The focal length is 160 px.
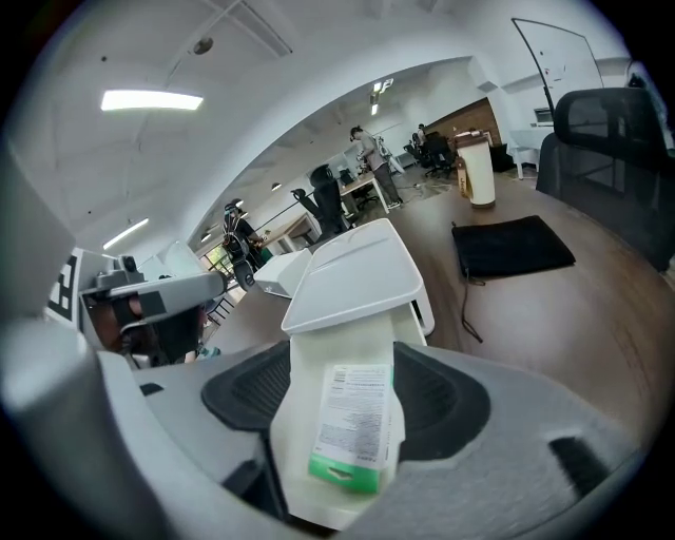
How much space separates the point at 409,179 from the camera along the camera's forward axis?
394.1 centimetres

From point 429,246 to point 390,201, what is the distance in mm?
3044

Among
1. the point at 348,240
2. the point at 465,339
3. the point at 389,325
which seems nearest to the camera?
the point at 465,339

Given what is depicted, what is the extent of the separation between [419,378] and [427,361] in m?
0.014

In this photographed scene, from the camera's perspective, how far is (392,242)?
25.3 cm

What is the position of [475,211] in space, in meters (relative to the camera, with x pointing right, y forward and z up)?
(0.351, 0.320, 0.137)

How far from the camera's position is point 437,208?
43.6 cm

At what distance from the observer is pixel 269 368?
8.0 centimetres

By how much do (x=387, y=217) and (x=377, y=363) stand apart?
517mm

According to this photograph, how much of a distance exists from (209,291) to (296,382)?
0.517 feet

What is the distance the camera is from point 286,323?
22.1 centimetres

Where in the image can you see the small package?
(353, 427)

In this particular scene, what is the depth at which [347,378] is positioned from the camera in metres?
0.173

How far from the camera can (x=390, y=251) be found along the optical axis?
236 millimetres

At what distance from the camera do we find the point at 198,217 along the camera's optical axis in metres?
3.285

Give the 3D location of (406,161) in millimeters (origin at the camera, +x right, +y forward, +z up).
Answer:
(2124, 4196, 3206)

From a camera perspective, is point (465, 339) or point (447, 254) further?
point (447, 254)

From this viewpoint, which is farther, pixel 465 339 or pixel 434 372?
pixel 465 339
